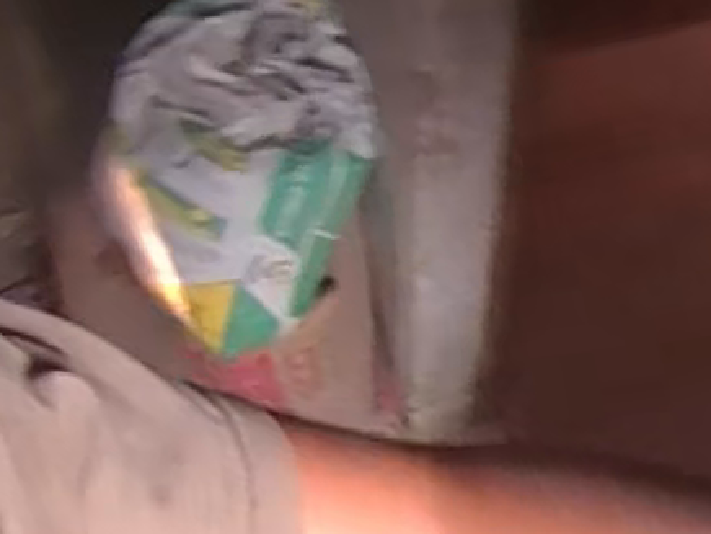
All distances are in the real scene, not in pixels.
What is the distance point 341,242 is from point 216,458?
99.8 cm

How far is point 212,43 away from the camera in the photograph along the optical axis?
127.1 cm

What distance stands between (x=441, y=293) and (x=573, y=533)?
3.078ft

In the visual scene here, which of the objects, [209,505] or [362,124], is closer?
[209,505]

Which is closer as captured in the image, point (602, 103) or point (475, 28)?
point (475, 28)

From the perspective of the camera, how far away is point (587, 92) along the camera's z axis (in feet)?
5.194

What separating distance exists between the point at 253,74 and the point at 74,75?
4.089ft

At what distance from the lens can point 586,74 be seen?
5.134ft

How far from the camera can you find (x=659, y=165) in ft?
6.648

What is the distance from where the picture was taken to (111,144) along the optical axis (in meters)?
1.268

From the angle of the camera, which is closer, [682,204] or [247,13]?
[247,13]

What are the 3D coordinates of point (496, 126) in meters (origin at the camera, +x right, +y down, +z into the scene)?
(0.123, -0.123, 1.064)

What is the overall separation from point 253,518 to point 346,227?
98.6 cm

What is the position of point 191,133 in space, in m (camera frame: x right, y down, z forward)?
(-0.166, -0.135, 1.228)

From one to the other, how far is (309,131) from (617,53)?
62.2 cm

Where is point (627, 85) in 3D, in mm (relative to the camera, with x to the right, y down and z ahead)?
(389, -260, 1745)

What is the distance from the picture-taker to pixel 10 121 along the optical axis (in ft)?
7.926

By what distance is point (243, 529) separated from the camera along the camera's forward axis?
34.5 cm

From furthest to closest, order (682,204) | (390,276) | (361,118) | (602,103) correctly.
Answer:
(682,204)
(602,103)
(390,276)
(361,118)

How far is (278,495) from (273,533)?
0.011 meters

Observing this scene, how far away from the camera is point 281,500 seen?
1.179 feet

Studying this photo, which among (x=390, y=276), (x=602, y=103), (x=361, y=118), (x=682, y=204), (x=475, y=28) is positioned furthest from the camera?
(x=682, y=204)

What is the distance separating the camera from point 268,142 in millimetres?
1219
